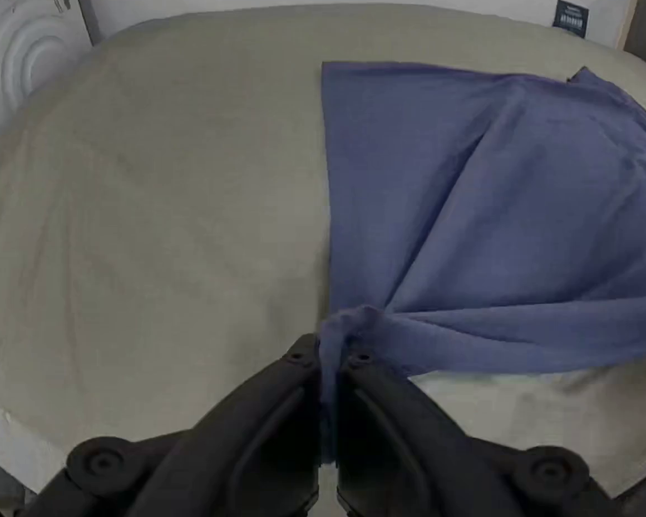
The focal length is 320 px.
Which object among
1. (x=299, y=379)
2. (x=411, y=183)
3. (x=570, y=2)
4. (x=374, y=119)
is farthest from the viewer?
(x=570, y=2)

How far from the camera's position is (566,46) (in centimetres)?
56.3

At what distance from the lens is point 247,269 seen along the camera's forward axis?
0.220 m

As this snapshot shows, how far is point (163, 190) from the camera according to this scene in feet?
0.883

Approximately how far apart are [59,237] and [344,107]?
13.21 inches

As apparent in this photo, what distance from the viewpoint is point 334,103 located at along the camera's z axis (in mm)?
330

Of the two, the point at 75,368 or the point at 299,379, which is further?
the point at 75,368

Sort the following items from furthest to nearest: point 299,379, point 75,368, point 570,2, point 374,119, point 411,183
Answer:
point 570,2 > point 374,119 > point 411,183 > point 75,368 > point 299,379

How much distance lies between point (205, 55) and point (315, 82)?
0.920 ft

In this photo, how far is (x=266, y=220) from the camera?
0.244 metres

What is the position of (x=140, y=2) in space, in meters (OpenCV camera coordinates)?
(-0.698, -0.906, 0.766)

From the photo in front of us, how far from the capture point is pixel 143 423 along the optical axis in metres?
0.163

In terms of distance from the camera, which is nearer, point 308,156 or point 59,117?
point 308,156

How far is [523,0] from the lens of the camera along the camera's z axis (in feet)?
2.301

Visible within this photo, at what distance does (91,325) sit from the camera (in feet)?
0.642

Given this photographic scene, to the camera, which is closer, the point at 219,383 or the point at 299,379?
the point at 299,379

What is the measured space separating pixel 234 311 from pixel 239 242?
56 millimetres

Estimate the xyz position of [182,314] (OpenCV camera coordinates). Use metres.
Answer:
(-0.095, 0.041, 0.203)

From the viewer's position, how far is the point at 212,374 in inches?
7.14

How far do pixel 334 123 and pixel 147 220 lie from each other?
0.683ft

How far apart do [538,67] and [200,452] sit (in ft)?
2.317

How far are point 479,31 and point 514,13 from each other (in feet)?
1.552

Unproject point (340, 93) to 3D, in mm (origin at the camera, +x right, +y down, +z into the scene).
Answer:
(20, -197, 342)
